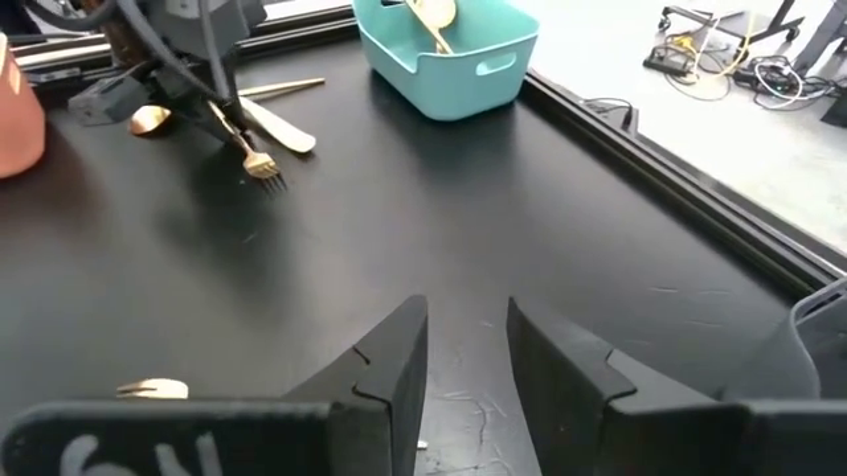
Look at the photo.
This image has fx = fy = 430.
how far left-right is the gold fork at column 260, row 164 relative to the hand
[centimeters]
16.5 cm to the left
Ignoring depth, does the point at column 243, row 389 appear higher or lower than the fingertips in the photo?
Lower
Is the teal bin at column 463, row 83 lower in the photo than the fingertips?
No
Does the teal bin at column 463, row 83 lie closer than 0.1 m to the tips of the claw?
No
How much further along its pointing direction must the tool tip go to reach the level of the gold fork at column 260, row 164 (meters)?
0.291 m
